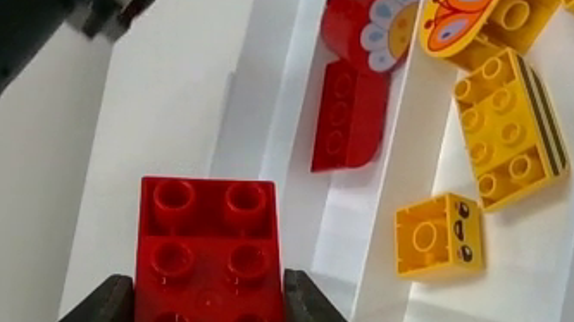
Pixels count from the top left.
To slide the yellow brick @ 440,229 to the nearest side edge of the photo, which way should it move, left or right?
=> Right.
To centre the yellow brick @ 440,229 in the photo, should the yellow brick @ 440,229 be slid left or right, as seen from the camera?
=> Left.
